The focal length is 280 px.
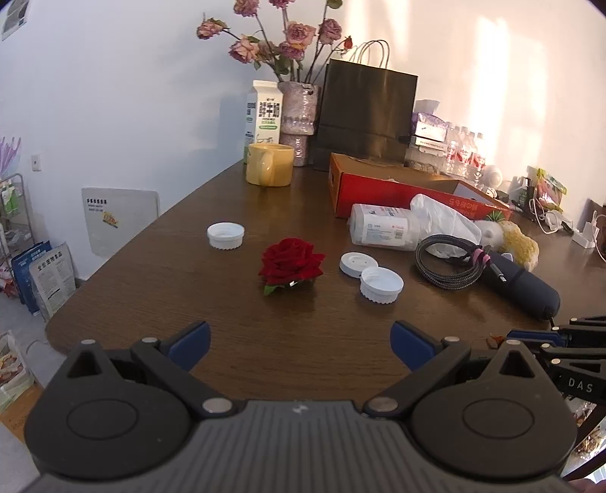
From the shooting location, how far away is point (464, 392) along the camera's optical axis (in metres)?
0.057

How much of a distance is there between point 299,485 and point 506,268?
35.7cm

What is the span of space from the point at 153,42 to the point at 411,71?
2.920 ft

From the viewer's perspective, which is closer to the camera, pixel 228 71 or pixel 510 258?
pixel 510 258

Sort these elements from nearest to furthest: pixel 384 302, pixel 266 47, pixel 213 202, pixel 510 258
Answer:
pixel 384 302 → pixel 510 258 → pixel 213 202 → pixel 266 47

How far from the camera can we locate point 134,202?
0.961 metres

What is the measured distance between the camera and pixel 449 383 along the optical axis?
0.237ft

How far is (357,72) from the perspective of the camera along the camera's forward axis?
0.649 m

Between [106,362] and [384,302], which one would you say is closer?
[106,362]

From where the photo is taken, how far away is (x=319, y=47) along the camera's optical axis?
584 mm

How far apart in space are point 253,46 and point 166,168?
0.558 meters

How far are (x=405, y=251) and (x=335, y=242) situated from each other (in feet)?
0.312

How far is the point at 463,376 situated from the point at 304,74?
0.854m

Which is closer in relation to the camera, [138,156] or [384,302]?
[384,302]

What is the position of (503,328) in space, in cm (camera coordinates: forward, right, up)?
(22.4, 20.5, -7.7)

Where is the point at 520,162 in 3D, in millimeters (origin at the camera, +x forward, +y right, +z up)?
(791, 831, 342)

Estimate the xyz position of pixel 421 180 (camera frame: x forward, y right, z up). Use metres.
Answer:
(0.609, 0.285, 0.170)

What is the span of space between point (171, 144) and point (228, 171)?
41.9 cm

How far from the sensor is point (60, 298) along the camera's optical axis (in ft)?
3.300

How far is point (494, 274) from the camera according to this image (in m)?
0.265

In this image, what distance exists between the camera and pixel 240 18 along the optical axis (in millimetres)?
656

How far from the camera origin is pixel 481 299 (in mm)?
270

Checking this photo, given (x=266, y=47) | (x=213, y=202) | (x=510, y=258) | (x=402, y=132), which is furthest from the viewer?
(x=402, y=132)
